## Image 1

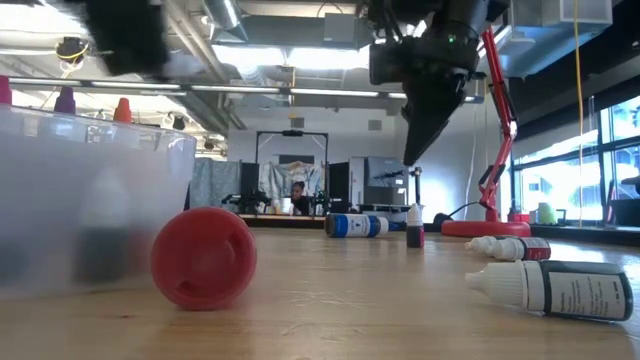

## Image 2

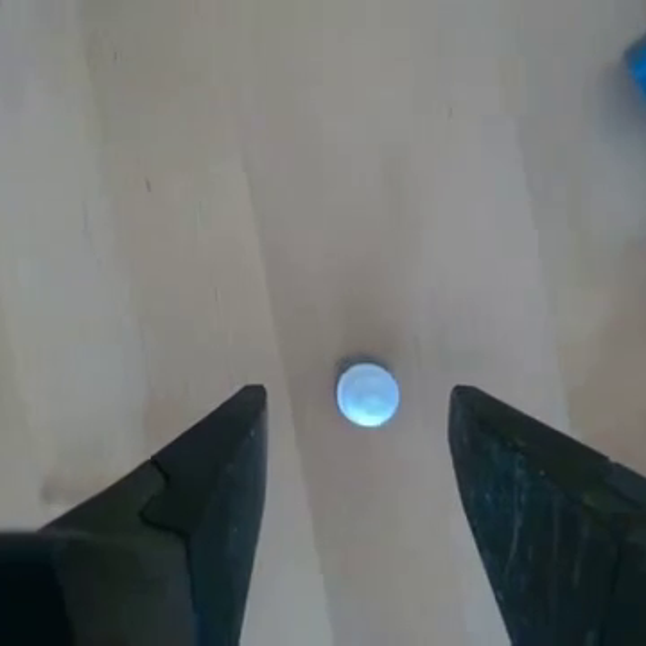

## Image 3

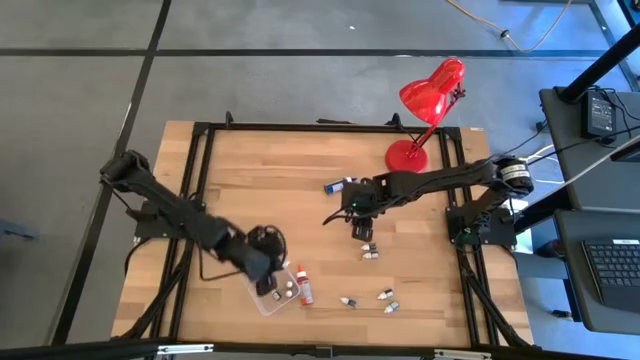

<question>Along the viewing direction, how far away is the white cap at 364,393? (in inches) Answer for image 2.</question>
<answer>6.6 inches</answer>
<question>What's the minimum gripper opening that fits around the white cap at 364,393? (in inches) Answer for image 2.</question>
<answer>0.7 inches</answer>
